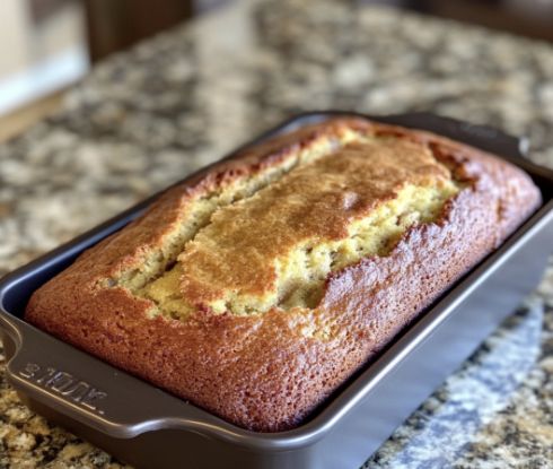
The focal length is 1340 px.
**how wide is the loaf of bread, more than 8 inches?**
no

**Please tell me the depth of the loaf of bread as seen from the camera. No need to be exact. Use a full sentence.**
From the lens, the loaf of bread is about 21 inches away.

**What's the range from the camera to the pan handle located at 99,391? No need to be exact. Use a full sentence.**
The pan handle located at 99,391 lies at roughly 19 inches from the camera.

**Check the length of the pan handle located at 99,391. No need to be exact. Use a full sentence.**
The real-world length of the pan handle located at 99,391 comes to approximately 3 inches.

